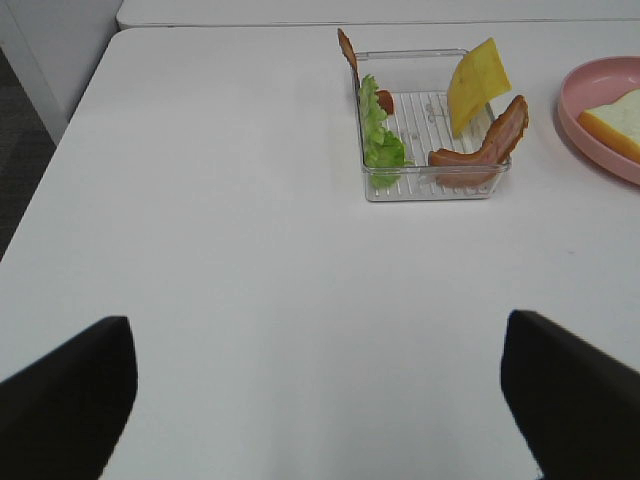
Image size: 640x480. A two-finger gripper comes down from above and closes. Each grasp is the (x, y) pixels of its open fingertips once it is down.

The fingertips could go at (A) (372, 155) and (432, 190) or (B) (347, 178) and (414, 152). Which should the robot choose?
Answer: B

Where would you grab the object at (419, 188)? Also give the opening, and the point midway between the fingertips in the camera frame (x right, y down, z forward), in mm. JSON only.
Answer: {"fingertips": [[390, 197], [411, 149]], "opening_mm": 71, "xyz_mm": [81, -44, 478]}

